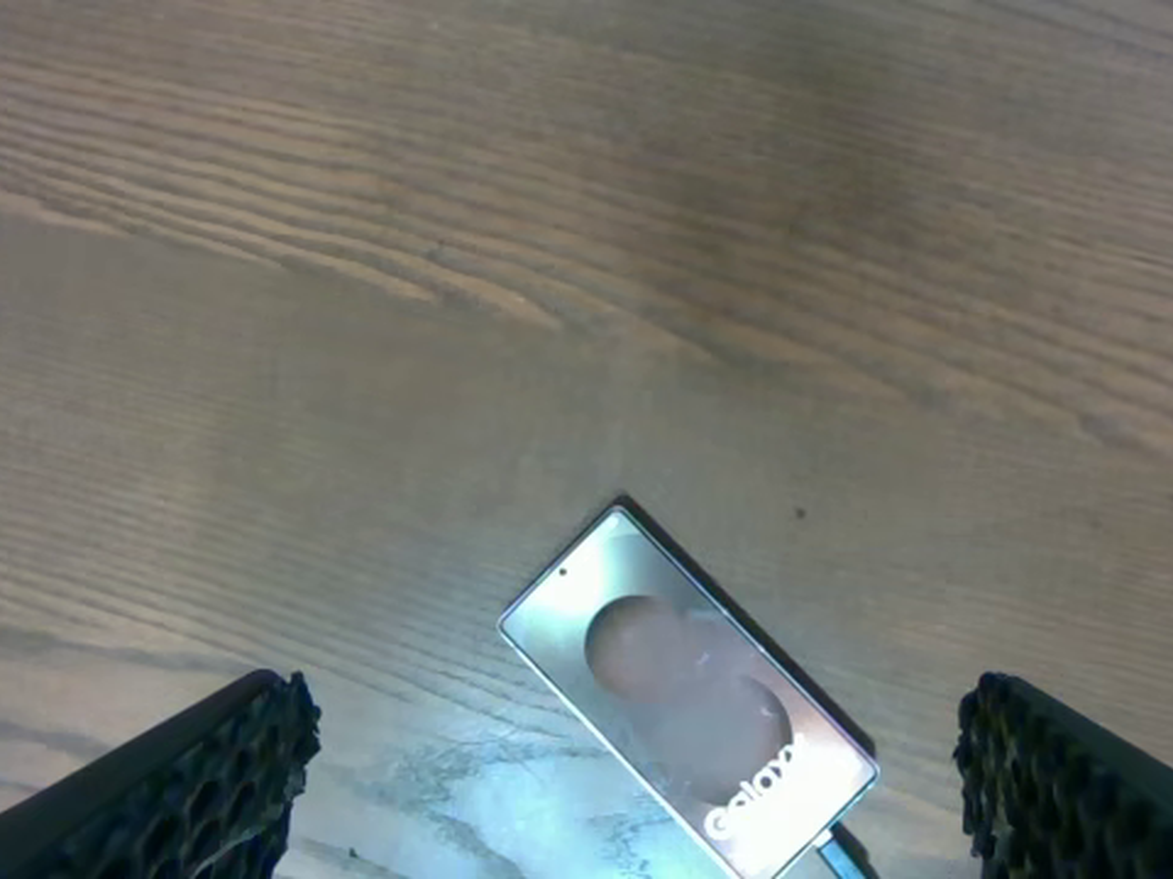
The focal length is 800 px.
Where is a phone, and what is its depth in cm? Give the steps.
Location: (624, 626)
Endpoints: (559, 557), (822, 833)
Apparent size = sqrt((822 - 559)**2 + (833 - 557)**2) = 381 px
Physical size ~ 16.3 cm
Depth = focal length * physical size / apparent size = 800 * 16.3 / 381 = 34.2 cm
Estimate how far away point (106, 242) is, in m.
0.378
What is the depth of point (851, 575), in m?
0.355
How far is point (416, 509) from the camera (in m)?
0.362
